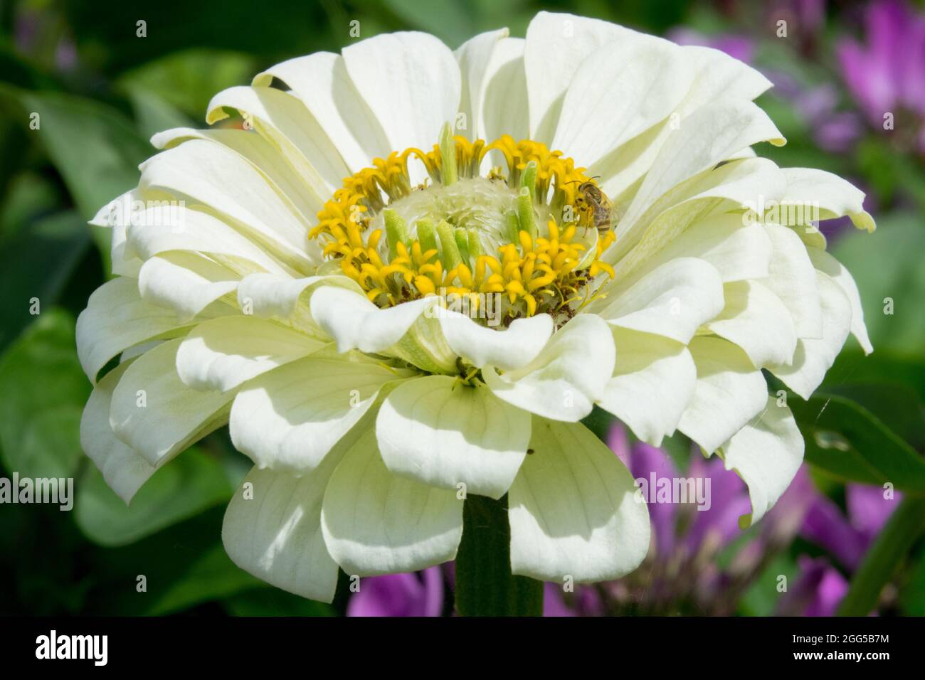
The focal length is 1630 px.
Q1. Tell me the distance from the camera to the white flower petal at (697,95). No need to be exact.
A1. 0.21 m.

